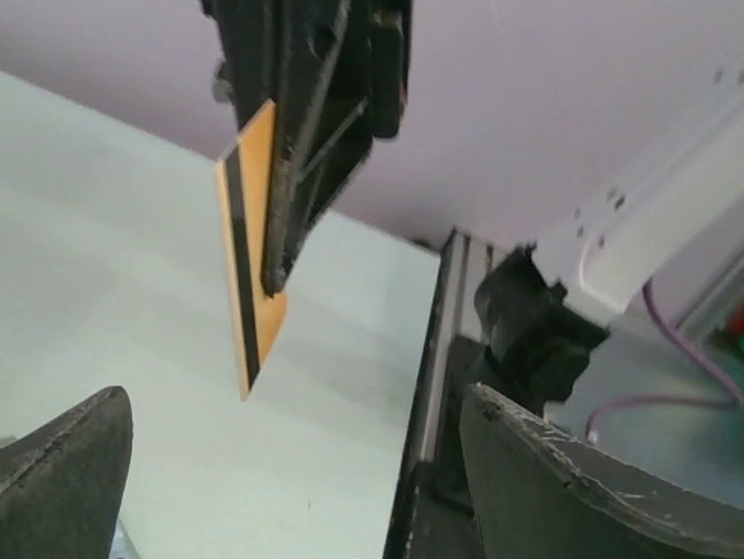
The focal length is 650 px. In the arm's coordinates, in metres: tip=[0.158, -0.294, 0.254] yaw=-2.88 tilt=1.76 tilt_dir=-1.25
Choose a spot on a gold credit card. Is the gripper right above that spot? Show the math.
Gold credit card: pixel (248, 160)
Going straight down, the gripper lands: below the image
Error right in the image ≈ -0.020 m
Error up in the image ≈ 0.075 m
Image right, in the arm's axes = (cos(yaw), sin(yaw)) = (cos(-2.88), sin(-2.88)) = (-0.966, -0.259)
Image up, in the arm's axes = (-sin(yaw), cos(yaw)) = (0.259, -0.966)
Move = error right * image right + error up * image up = -0.020 * (-0.966, -0.259) + 0.075 * (0.259, -0.966) = (0.039, -0.067) m
Goal = tip + move = (0.158, -0.294) + (0.039, -0.067) = (0.197, -0.361) m
Length of the move = sqrt(0.039^2 + (-0.067)^2) = 0.078 m
Lined up (within 0.02 m)? 0.078 >= 0.02, so no
